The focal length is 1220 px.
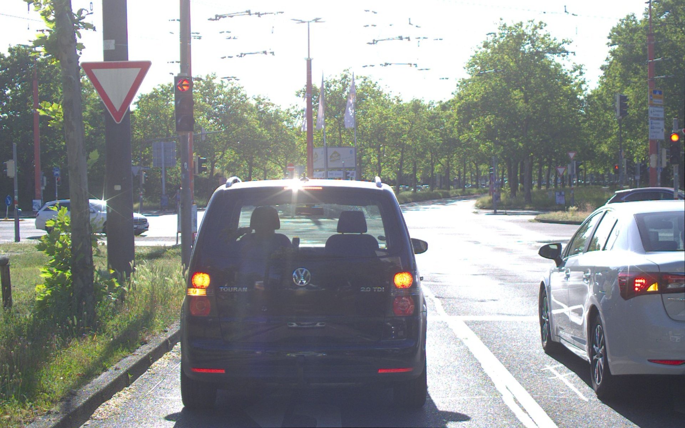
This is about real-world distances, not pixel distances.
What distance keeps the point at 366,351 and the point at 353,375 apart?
21 centimetres

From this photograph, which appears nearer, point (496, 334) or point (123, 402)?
point (123, 402)

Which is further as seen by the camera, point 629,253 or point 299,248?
point 299,248

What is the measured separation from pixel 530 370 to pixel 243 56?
23.8 meters

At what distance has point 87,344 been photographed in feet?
35.4

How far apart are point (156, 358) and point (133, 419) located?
7.32 ft

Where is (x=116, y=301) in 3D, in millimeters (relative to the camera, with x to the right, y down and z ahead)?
(-2242, 914, 12258)

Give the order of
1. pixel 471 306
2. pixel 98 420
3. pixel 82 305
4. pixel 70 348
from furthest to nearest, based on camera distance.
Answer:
pixel 471 306 → pixel 82 305 → pixel 70 348 → pixel 98 420

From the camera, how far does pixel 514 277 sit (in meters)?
23.1

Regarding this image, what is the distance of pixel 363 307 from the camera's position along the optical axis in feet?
26.1

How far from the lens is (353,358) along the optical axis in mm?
7964

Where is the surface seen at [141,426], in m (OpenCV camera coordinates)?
(-1.31, 1.42, 8.06)

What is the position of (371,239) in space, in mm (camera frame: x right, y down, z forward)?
(202, 194, 7947)

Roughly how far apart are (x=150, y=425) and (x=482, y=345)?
5.07 metres

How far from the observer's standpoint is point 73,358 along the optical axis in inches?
381

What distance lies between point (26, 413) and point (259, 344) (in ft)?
5.01

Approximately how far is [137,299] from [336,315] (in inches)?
243

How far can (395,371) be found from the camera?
26.1 ft

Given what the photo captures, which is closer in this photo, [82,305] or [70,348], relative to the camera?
[70,348]

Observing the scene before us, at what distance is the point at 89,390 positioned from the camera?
8.66 metres

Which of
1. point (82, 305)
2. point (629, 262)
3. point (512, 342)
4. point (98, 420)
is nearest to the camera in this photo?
point (98, 420)

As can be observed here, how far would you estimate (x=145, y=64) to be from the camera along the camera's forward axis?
14.5 metres

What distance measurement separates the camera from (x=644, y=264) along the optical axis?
850cm
